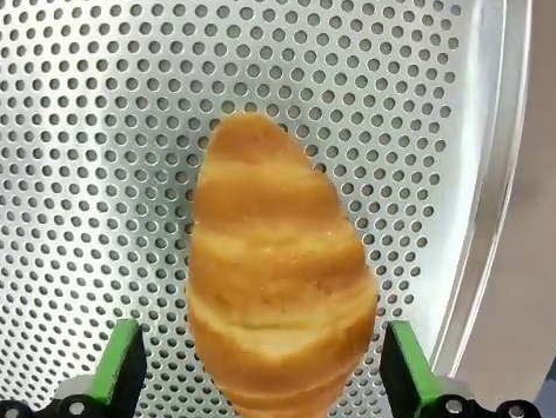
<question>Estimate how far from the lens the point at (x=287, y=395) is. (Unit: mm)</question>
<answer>138 mm.</answer>
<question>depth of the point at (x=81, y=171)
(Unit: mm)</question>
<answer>158 mm.</answer>
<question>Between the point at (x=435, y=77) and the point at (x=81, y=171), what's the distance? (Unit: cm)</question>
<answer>14.6 cm.</answer>
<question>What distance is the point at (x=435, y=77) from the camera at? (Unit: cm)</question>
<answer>15.4 cm.</answer>
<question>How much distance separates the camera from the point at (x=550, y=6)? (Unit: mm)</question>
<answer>147 mm.</answer>
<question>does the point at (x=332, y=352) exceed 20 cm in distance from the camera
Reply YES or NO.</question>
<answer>NO.</answer>
